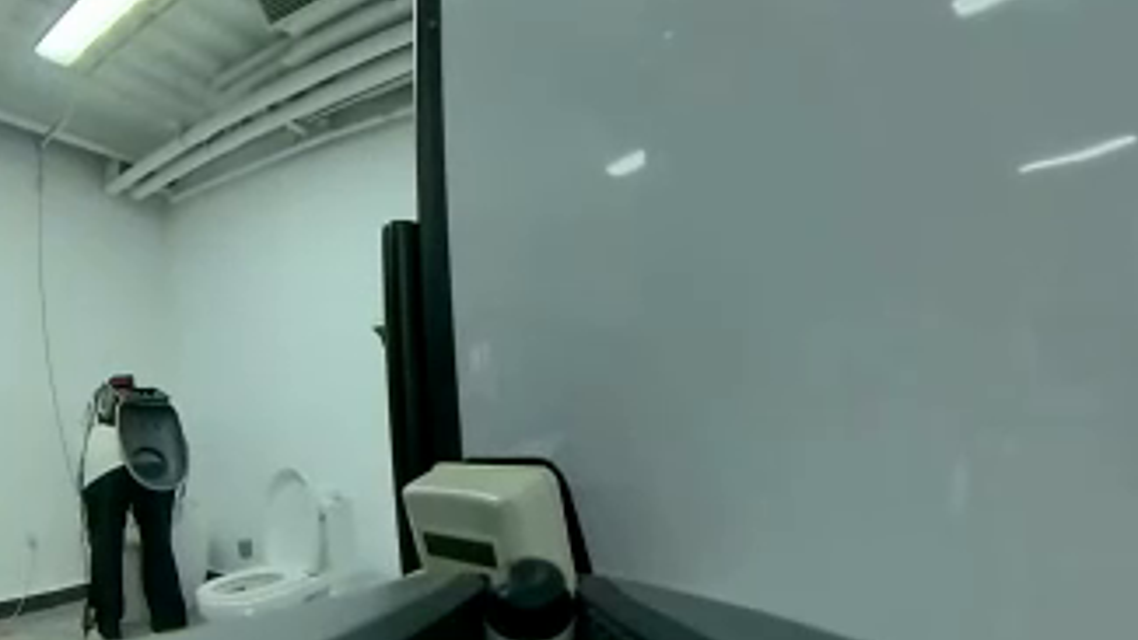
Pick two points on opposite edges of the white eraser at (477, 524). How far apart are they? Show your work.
Actual size ≈ 5.6 cm
Endpoints: (411, 524), (569, 524)
Apparent size = 569 − 411 = 158 px
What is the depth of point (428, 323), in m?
0.26
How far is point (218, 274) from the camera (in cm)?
292.6
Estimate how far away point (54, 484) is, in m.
2.36
